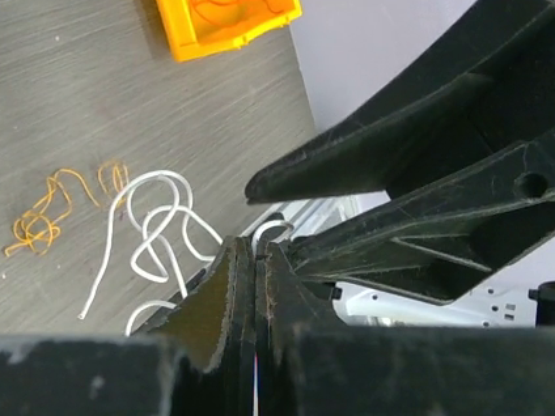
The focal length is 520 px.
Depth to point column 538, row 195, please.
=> Relative to the camera, point column 538, row 195 sits at a depth of 158 millimeters.
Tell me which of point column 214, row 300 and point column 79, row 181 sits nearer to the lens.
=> Comparing how far point column 214, row 300 and point column 79, row 181 are from the camera, the nearer is point column 214, row 300.
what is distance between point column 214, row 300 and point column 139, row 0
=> From point column 214, row 300 to point column 139, row 0 it is 499 millimeters.
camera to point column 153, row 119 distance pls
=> The distance between the camera and point column 153, row 119 comes out to 540 millimeters.
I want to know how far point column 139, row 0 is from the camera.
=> From the viewpoint of this photo, point column 139, row 0 is 517 millimeters away.
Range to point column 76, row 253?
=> From where the picture was taken, point column 76, row 253 is about 470 millimeters away.
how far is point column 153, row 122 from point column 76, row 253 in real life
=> As the crow flies, point column 76, row 253 to point column 153, row 122 is 159 millimeters.
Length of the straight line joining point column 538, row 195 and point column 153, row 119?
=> A straight line from point column 538, row 195 to point column 153, row 119 would be 445 millimeters long.
